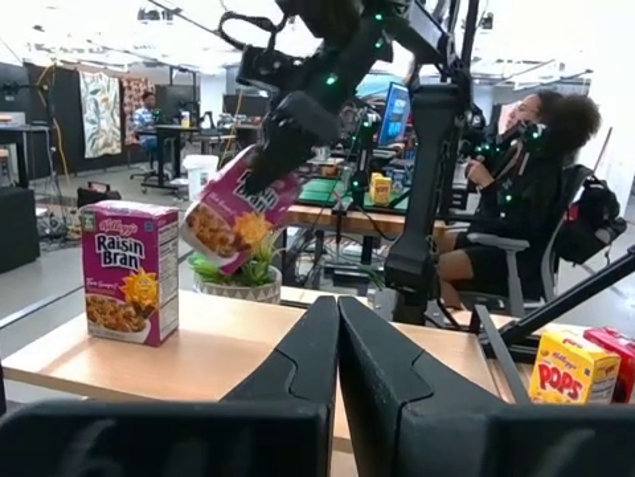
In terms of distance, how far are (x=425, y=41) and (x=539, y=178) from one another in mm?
1272

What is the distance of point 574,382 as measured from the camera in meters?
0.504

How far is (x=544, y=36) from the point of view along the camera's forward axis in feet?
13.886

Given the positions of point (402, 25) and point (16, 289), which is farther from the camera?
point (16, 289)

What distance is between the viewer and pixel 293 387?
2.38 inches

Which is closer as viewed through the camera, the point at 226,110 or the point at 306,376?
the point at 306,376

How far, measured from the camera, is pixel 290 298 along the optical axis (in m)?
0.836

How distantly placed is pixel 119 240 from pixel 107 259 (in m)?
0.022

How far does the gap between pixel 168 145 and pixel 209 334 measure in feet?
15.445

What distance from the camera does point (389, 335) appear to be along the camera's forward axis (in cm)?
8.1

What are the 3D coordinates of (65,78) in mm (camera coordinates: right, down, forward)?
(-2288, -1446, 3785)

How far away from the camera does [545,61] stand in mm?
4279

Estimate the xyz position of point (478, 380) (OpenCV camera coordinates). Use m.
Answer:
(0.139, 0.123, 0.374)

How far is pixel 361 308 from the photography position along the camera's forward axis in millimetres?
97

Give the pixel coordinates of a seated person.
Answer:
(525, 199)

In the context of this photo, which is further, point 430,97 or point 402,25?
point 430,97

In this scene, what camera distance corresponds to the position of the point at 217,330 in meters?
0.429

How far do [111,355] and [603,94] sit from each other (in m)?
5.090
